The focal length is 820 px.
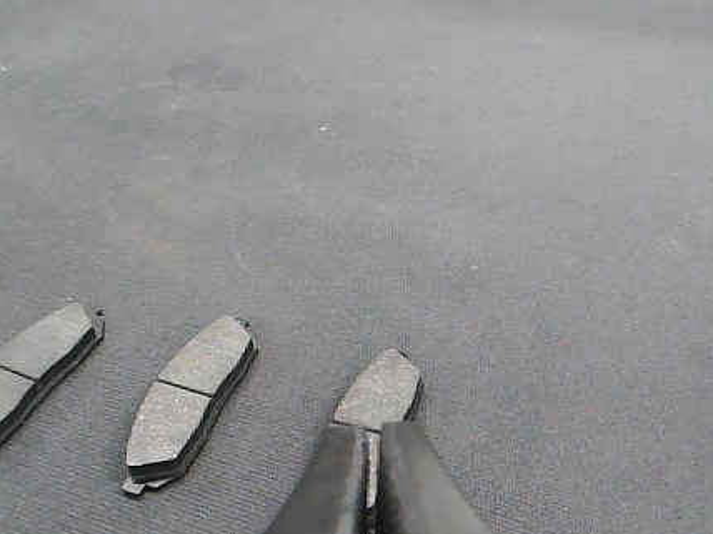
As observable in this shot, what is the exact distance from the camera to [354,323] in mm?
468

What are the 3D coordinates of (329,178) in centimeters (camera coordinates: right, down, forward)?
(-1.9, -6.1, 56.9)

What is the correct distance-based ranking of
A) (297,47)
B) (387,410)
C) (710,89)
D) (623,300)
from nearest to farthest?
1. (387,410)
2. (623,300)
3. (710,89)
4. (297,47)

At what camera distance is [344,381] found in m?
0.437

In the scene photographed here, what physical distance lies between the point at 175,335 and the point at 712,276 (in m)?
0.317

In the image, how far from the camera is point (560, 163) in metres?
0.578

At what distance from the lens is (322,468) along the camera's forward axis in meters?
0.106

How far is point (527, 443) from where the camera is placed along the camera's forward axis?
1.333 feet

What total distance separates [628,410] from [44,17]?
24.17 inches

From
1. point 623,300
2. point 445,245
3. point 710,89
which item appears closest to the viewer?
point 623,300

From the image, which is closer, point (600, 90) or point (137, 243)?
point (137, 243)

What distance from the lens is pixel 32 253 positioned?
51.6cm

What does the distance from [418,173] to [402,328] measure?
0.487ft

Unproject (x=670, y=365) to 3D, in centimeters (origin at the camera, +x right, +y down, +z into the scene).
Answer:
(16.8, 5.3, 44.1)

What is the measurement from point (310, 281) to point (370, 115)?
0.187 m

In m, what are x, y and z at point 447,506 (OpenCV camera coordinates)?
(0.010, 0.027, 0.094)

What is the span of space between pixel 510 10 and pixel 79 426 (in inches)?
21.20

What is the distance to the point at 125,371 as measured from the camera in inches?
17.58

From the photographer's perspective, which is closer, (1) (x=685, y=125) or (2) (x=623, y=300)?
(2) (x=623, y=300)

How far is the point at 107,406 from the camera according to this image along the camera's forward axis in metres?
0.429

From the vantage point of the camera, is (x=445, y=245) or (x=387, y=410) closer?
(x=387, y=410)

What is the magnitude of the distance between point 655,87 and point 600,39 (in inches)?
3.38

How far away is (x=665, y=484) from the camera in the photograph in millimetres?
388
